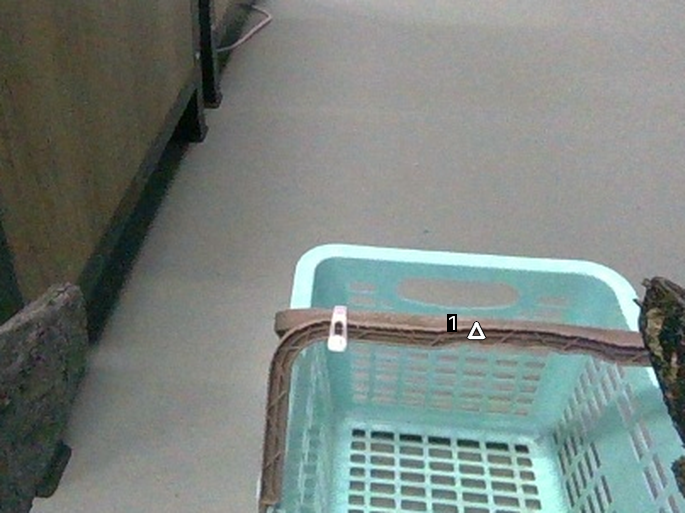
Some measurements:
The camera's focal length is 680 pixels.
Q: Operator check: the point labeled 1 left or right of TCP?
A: right
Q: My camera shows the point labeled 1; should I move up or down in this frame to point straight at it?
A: down
